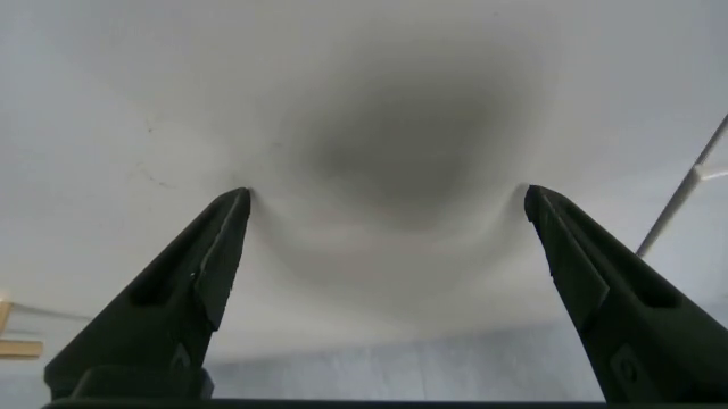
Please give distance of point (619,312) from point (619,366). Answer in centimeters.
1.2 cm

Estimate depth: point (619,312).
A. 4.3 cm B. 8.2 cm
B

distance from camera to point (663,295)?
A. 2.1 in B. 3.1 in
B

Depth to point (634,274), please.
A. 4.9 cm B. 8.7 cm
B

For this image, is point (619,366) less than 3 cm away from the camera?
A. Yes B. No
B

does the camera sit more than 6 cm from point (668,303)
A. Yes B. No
A

